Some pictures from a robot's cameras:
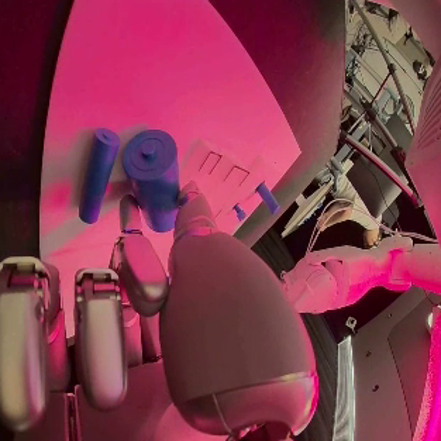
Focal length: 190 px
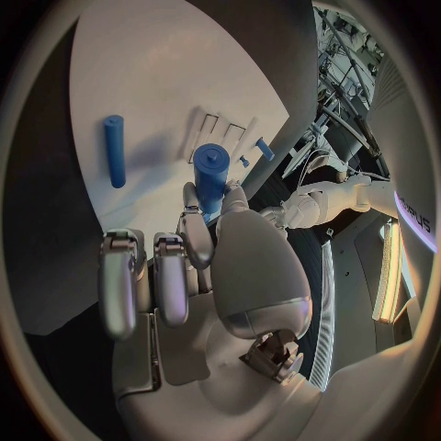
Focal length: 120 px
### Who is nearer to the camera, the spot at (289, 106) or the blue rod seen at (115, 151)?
The blue rod seen at (115, 151)

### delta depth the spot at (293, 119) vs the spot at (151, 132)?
196 millimetres

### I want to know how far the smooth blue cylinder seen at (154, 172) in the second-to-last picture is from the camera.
100 millimetres

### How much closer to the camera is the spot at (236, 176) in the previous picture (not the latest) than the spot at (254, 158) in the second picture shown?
115 millimetres

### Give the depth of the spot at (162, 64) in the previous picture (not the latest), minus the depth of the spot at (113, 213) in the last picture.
-31 millimetres

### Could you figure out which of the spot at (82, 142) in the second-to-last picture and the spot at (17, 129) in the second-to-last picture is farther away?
The spot at (82, 142) in the second-to-last picture

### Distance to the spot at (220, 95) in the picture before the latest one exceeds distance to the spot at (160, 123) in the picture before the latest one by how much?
21 millimetres

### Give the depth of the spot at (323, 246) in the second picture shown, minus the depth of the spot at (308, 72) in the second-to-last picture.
1997 millimetres

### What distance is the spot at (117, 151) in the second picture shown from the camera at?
67 millimetres

